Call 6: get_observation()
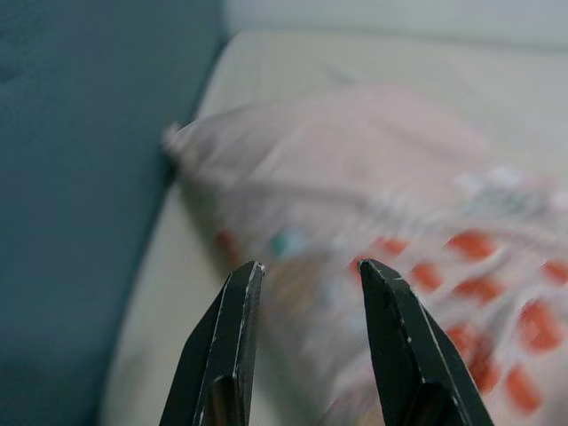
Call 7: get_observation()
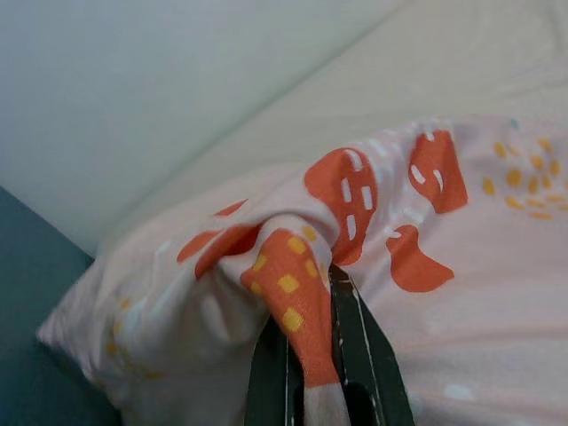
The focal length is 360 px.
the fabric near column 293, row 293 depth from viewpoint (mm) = 73
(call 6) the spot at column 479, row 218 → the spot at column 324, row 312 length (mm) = 157
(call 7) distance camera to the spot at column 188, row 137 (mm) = 794
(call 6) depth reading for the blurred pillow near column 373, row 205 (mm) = 331
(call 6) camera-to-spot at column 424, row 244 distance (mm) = 307
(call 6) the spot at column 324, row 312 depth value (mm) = 295
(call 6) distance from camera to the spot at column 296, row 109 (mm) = 432
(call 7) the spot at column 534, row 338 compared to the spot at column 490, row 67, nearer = spot at column 534, row 338
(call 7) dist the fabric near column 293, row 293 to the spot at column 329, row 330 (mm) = 10
